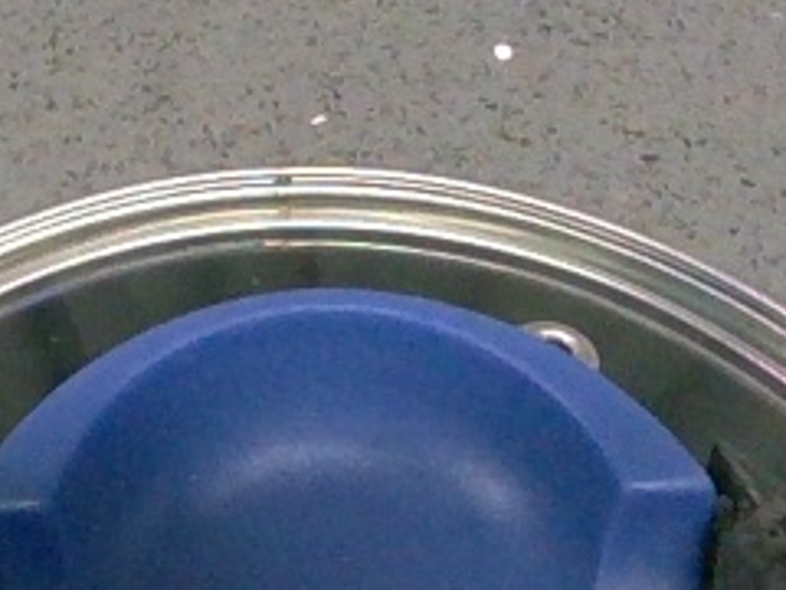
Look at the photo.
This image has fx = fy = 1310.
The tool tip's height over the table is 0.125 m.
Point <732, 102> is 0.000 m above the table.
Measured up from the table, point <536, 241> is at 0.090 m.
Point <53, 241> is 0.092 m above the table.
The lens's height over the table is 0.216 m.
